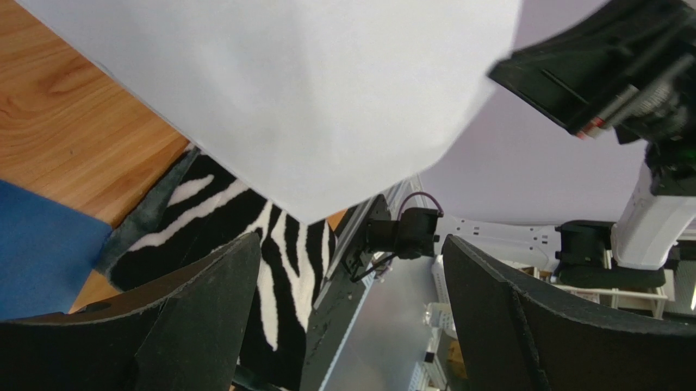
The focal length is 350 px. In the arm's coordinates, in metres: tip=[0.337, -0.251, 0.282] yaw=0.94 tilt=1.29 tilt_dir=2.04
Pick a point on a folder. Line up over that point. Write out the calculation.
Folder: at (41, 245)
Where the gripper would land: (84, 244)
Gap right in the picture ≈ -0.028 m
Gap up in the picture ≈ -0.001 m
Picture right, in the arm's axes = (cos(yaw), sin(yaw)) = (cos(0.94), sin(0.94)) = (0.590, 0.808)
Picture up, in the arm's axes = (-sin(yaw), cos(yaw)) = (-0.808, 0.590)
Move = gap right × picture right + gap up × picture up = -0.028 × (0.590, 0.808) + (-0.001) × (-0.808, 0.590) = (-0.016, -0.023) m
New position = tip + move = (0.337, -0.251) + (-0.016, -0.023) = (0.321, -0.274) m
Length of the move = √((-0.016)² + (-0.023)²) = 0.028 m
Lined up already (within 0.02 m)? 0.028 ≥ 0.02, so no
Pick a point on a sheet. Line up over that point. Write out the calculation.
Sheet: at (310, 82)
Where the gripper would land: (84, 244)
Gap right in the picture ≈ 0.033 m
Gap up in the picture ≈ 0.101 m
Picture right, in the arm's axes = (cos(yaw), sin(yaw)) = (cos(0.94), sin(0.94)) = (0.590, 0.808)
Picture up, in the arm's axes = (-sin(yaw), cos(yaw)) = (-0.808, 0.590)
Move = gap right × picture right + gap up × picture up = 0.033 × (0.590, 0.808) + 0.101 × (-0.808, 0.590) = (-0.062, 0.086) m
New position = tip + move = (0.337, -0.251) + (-0.062, 0.086) = (0.275, -0.165) m
Length of the move = √((-0.062)² + 0.086²) = 0.106 m
Lined up already (within 0.02 m)? 0.106 ≥ 0.02, so no
